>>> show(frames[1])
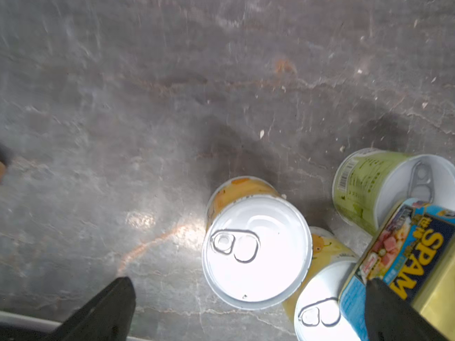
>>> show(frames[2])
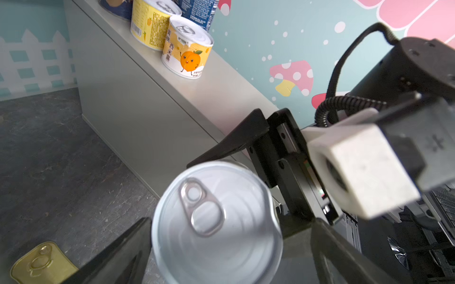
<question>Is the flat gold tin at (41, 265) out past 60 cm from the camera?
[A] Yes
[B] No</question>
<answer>B</answer>
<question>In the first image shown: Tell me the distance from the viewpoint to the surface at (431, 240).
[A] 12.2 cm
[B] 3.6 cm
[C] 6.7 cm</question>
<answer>A</answer>
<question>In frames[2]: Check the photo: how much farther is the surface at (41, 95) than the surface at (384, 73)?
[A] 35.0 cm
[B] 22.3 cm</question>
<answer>A</answer>
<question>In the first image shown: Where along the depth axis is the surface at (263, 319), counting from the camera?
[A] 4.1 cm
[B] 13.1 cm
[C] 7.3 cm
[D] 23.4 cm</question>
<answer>D</answer>
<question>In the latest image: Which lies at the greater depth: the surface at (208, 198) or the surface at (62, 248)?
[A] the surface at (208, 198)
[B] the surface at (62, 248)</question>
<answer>B</answer>
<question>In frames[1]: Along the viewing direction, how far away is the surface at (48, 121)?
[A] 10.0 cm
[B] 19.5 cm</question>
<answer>B</answer>
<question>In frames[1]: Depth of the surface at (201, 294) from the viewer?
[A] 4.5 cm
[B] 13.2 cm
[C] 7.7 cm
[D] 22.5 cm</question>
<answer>D</answer>
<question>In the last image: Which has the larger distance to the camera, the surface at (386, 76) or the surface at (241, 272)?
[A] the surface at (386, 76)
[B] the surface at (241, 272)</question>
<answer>A</answer>
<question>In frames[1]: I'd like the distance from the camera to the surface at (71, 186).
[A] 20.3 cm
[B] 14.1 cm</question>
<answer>A</answer>
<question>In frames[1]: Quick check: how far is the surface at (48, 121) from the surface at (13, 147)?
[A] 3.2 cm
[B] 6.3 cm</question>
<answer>A</answer>
